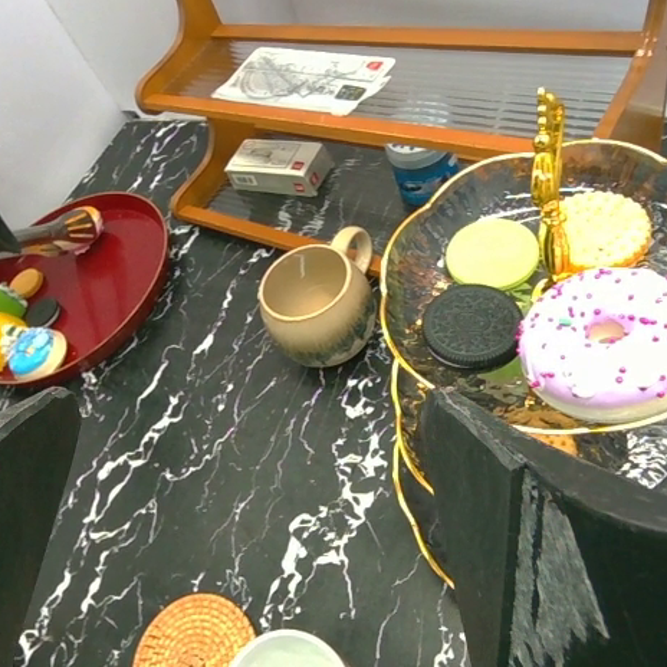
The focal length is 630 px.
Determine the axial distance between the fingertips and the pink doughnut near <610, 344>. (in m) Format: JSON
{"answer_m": 0.060}

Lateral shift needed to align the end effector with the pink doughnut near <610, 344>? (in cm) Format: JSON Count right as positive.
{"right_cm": 13.3}

